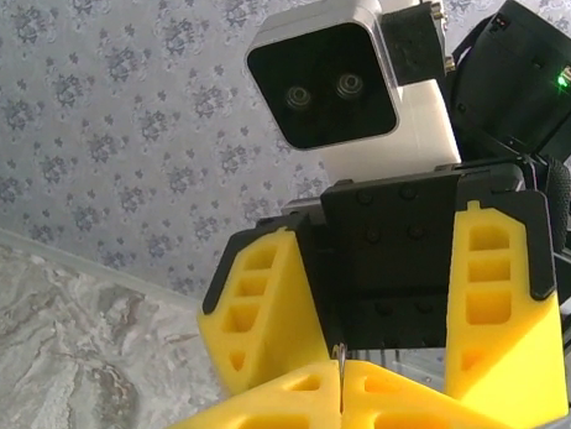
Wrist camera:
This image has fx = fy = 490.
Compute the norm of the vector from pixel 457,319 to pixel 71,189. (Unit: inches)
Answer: 28.9 in or so.
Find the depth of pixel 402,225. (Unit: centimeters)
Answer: Its depth is about 17.0 cm.
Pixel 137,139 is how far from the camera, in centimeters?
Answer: I'd say 69.1 cm.
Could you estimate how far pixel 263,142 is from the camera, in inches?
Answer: Roughly 26.4 in.
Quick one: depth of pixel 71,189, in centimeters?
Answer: Around 75.0 cm.
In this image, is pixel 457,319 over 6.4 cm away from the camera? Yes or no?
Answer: Yes
